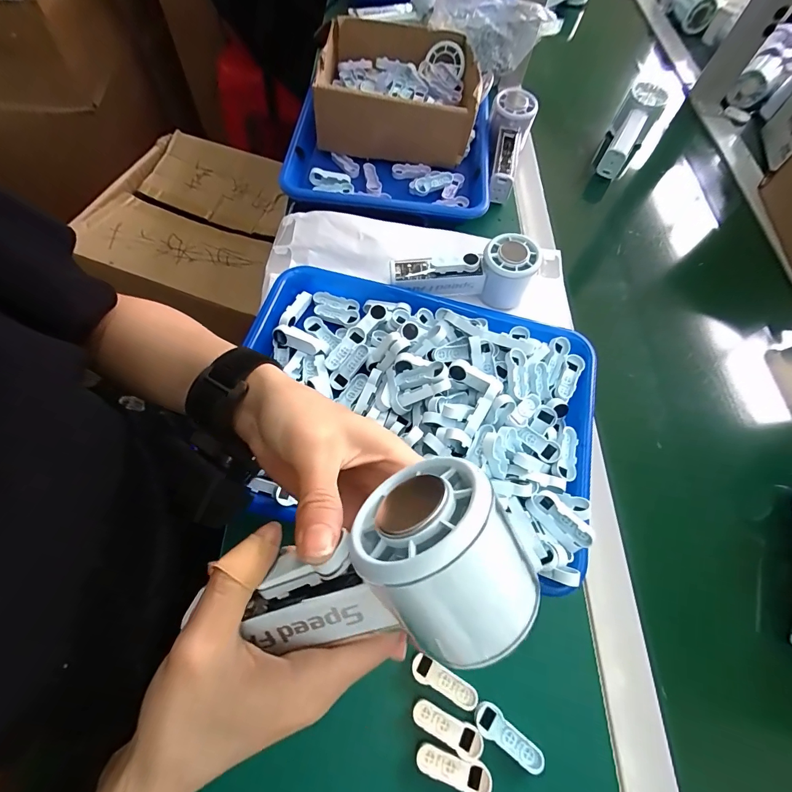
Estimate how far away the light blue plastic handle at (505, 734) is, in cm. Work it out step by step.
Endpoints: (476, 708), (541, 773)
Actual span ≈ 6.4 cm
Span in pixels = √((541 - 476)² + (773 - 708)²) = 92 px
Focal length ≈ 380 px
Depth = focal length × actual span / span in pixels = 380 × 6.4 / 92 = 26.4 cm
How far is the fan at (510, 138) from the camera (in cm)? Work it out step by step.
Endpoints: (527, 91), (490, 201)
Actual span ≈ 15.4 cm
Span in pixels = √((527 - 490)² + (201 - 91)²) = 116 px
Depth = focal length × actual span / span in pixels = 380 × 15.4 / 116 = 50.4 cm
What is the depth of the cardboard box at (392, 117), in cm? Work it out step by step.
Endpoints: (312, 92), (480, 92)
Actual span ≈ 22.2 cm
Span in pixels = 480 - 312 = 168 px
Depth = focal length × actual span / span in pixels = 380 × 22.2 / 168 = 50.2 cm
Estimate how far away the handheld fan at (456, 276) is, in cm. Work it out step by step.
Endpoints: (390, 262), (524, 292)
Actual span ≈ 14.6 cm
Span in pixels = √((524 - 390)² + (292 - 262)²) = 137 px
Depth = focal length × actual span / span in pixels = 380 × 14.6 / 137 = 40.5 cm
